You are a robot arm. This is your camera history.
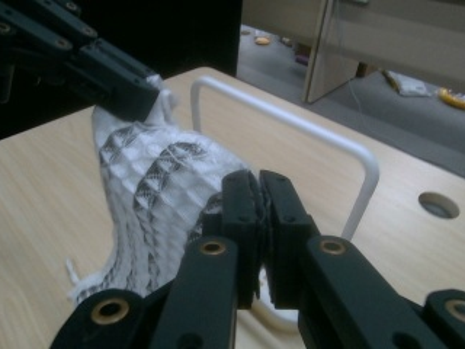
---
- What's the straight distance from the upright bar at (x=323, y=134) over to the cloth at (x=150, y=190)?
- 4.5 inches
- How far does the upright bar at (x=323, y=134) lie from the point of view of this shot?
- 7.5 inches
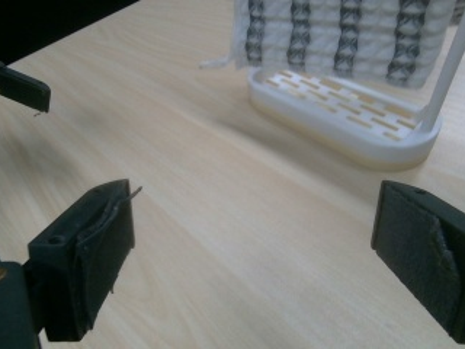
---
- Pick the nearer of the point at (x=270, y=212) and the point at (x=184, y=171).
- the point at (x=270, y=212)
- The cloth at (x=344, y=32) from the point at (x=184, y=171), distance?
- 6.0 inches
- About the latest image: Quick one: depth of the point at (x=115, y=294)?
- 7.6 inches
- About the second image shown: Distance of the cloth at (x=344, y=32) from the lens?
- 7.9 inches
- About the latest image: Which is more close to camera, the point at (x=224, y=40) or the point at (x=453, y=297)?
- the point at (x=453, y=297)
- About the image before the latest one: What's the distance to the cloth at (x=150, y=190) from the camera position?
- 4.8 inches
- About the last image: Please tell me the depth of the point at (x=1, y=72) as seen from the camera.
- 9.4 inches
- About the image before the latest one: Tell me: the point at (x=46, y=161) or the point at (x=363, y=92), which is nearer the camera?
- the point at (x=46, y=161)
